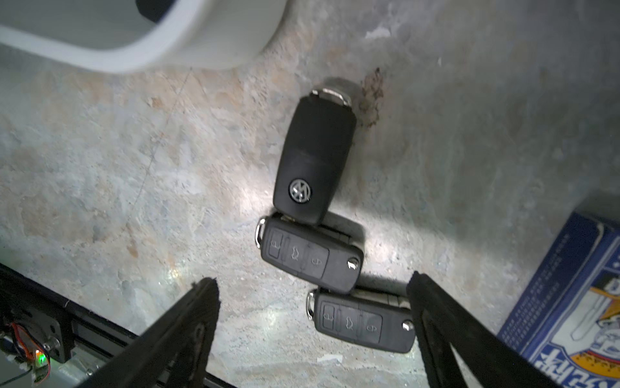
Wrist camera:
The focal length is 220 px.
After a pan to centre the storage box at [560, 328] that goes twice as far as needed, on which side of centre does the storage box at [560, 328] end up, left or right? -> left
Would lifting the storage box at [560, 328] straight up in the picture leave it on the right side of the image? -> yes
